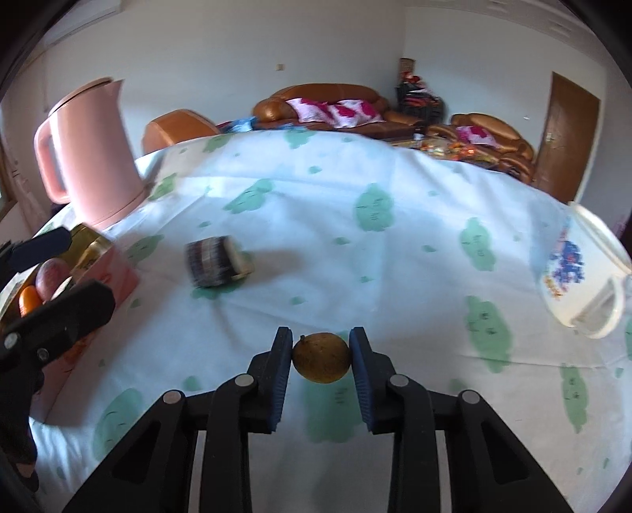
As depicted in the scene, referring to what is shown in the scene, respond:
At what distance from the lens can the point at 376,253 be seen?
20.9 centimetres

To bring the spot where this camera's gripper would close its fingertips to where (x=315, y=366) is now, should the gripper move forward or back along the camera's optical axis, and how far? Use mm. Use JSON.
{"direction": "back", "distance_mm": 25}

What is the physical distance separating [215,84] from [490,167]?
2.66 meters

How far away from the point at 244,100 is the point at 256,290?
270.2 cm

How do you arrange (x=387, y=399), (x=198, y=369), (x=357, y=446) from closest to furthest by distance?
(x=387, y=399) < (x=357, y=446) < (x=198, y=369)

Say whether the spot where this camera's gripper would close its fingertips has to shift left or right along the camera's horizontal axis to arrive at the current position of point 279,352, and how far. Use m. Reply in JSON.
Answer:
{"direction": "left", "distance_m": 0.017}

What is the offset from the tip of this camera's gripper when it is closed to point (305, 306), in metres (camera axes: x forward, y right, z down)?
(0.040, -0.011, -0.012)

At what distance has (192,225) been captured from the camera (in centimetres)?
24.4

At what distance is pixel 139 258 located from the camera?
205 millimetres

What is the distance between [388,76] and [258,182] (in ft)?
13.85

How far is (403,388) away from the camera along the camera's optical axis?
7.1 cm

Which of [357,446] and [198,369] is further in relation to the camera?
[198,369]

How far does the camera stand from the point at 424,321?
157 mm

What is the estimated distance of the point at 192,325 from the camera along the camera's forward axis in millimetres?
154

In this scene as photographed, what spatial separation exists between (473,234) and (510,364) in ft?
0.50

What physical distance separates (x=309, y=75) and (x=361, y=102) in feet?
2.44

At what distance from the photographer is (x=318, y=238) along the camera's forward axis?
0.732 ft

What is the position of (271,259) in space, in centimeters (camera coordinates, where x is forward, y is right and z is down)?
(20.4, -4.0, -1.1)

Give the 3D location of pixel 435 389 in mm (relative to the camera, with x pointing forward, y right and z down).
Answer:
(121, 70, 71)

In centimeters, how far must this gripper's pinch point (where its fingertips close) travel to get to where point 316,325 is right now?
2.9

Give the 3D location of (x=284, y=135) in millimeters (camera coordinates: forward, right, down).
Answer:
(289, -46, -184)

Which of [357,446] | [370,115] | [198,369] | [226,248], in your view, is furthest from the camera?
[370,115]

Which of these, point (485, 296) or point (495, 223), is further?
point (495, 223)

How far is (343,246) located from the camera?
0.22 meters

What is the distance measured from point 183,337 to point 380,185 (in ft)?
0.81

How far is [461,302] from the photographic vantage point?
0.552 feet

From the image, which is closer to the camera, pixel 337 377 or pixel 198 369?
pixel 337 377
